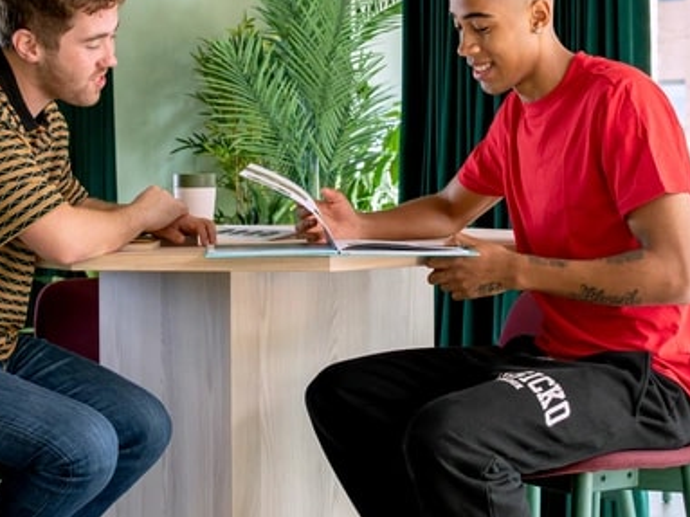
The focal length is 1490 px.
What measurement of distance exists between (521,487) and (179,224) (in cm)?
87

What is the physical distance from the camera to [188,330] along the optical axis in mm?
2847

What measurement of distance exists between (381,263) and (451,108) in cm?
200

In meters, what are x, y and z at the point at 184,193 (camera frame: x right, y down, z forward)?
(-0.32, -0.13, 2.94)

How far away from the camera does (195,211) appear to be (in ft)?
9.56

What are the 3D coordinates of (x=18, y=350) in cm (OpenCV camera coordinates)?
(-59, 17, 273)

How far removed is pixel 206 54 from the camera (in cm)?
729

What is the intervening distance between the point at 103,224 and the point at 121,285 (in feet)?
1.81

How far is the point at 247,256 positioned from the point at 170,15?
5141mm

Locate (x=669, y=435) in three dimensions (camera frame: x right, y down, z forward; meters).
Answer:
(0.53, 0.29, 2.45)

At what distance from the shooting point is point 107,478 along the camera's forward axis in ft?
8.07

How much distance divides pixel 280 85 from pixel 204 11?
0.91 meters

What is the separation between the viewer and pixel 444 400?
2.26m

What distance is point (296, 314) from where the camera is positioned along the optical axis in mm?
2819

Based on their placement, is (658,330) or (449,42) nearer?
(658,330)

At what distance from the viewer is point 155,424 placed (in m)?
2.62

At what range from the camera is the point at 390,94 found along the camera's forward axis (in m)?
7.65

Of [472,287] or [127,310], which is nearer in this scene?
[472,287]

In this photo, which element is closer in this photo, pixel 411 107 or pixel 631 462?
pixel 631 462

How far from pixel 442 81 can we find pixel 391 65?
3417mm

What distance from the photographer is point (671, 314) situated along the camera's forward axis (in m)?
2.48

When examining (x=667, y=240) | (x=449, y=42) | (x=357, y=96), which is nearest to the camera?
(x=667, y=240)

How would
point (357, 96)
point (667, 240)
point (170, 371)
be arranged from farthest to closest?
point (357, 96), point (170, 371), point (667, 240)
